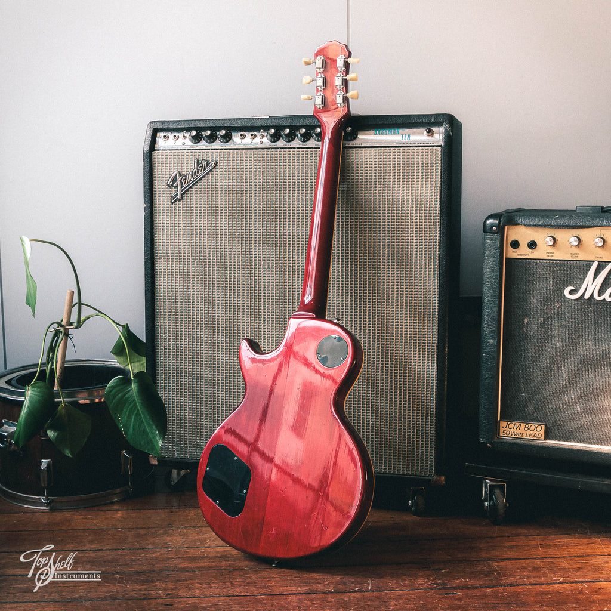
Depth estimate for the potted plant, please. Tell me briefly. Close to 1.60m.
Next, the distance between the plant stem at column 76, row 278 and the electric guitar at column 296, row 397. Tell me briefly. Straight line: 0.56m.
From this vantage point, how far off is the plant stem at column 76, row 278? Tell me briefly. Looks like 1.72m.
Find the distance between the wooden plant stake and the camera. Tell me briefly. Approximately 1.72m.
